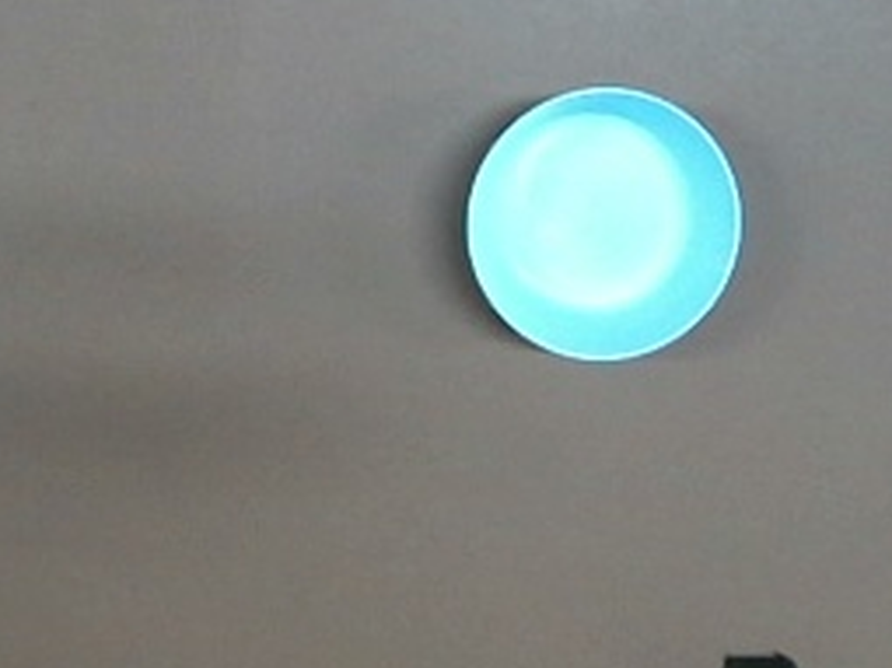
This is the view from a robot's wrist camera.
the blue bowl est. width	0.122m
